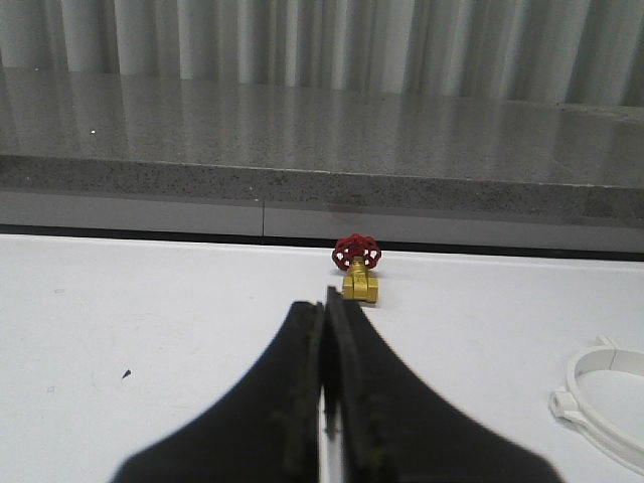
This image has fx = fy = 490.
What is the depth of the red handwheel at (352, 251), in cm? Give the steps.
Actual span ≈ 5.0 cm
Opposite edges: (333, 252), (380, 250)
Span in the image = sqrt((380 - 333)^2 + (252 - 250)^2) = 47 px
Distance = focal length * actual span / span in the image = 490 * 5.0 / 47 = 52.1 cm
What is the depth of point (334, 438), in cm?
9.5
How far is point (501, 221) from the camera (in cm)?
58.6
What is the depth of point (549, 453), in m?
0.331
